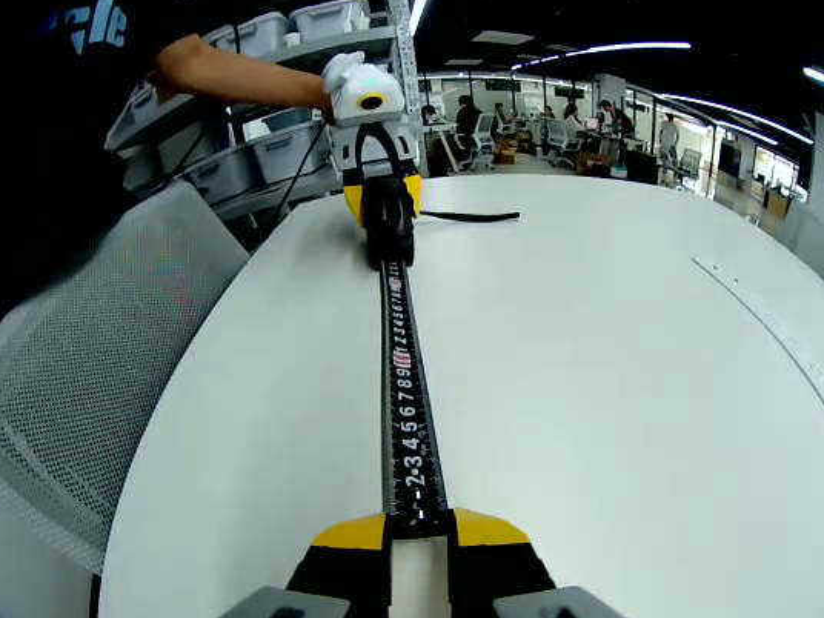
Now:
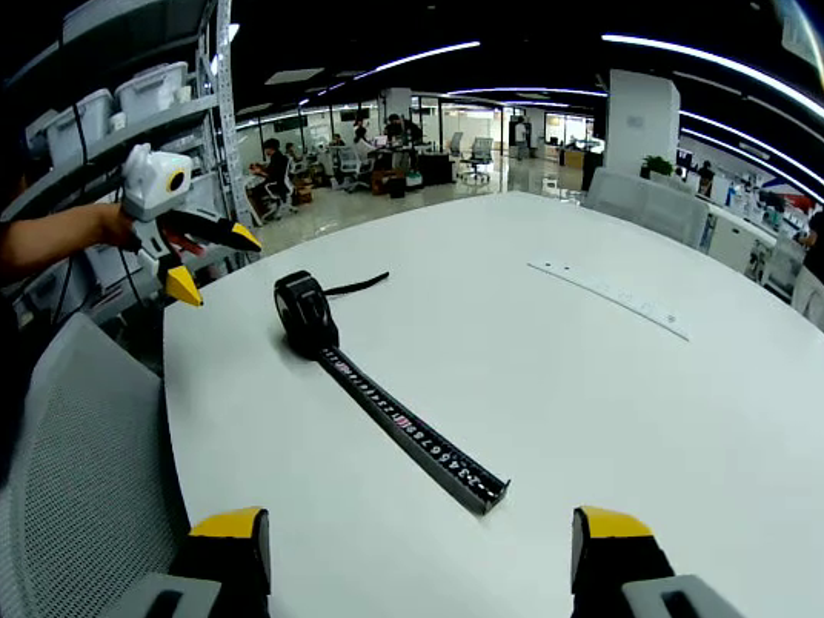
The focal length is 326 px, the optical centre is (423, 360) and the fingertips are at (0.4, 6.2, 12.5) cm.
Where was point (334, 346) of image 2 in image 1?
[404, 264]
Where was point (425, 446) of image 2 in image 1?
[398, 400]
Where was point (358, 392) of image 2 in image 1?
[389, 313]
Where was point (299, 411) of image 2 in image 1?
[324, 314]
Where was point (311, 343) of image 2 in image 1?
[378, 251]
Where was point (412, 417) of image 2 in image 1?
[418, 361]
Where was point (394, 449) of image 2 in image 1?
[377, 384]
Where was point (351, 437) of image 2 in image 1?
[346, 357]
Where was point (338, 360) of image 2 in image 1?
[397, 276]
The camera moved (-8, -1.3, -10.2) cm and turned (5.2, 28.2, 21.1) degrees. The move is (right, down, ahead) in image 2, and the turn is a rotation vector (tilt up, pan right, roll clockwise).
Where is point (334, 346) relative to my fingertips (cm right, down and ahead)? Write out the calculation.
In image 1: (404, 264)
Lens distortion: small
Without the rotation = (404, 264) rotated by (-5.2, -28.2, -21.1) degrees = (193, 328)
Disparity in x = 193 - 334 = -141 px
Pixels from centre = 193 - 423 = -230 px
Depth = (focal length × move right - pixels from centre × move ahead) / disparity = (326 × (-8) - (-230) × (-10.2)) / (-141) = (-2608 - 2346) / (-141) = -4954 / (-141) = 35.1 cm
Right of the camera ≈ -9.9 cm
Down from the camera ≈ -1.5 cm
From the fingertips = (right, down, depth) - fingertips = (-9.9, -1.5, 35.1) - (0.4, 6.2, 12.5) = (-10.3, -7.7, 22.6) cm
Between the fingers? no
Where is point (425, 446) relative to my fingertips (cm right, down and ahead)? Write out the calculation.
In image 1: (398, 400)
Lens distortion: small
Without the rotation = (398, 400) rotated by (-5.2, -28.2, -21.1) degrees = (244, 481)
Disparity in x = 244 - 425 = -181 px
Pixels from centre = 244 - 423 = -179 px
Depth = (focal length × move right - pixels from centre × move ahead) / disparity = (326 × (-8) - (-179) × (-10.2)) / (-181) = (-2608 - 1825.8) / (-181) = -4433.8 / (-181) = 24.5 cm
Right of the camera ≈ 0.1 cm
Down from the camera ≈ 6.7 cm
From the fingertips = (right, down, depth) - fingertips = (0.1, 6.7, 24.5) - (0.4, 6.2, 12.5) = (-0.3, 0.5, 12.0) cm
Between the fingers? no
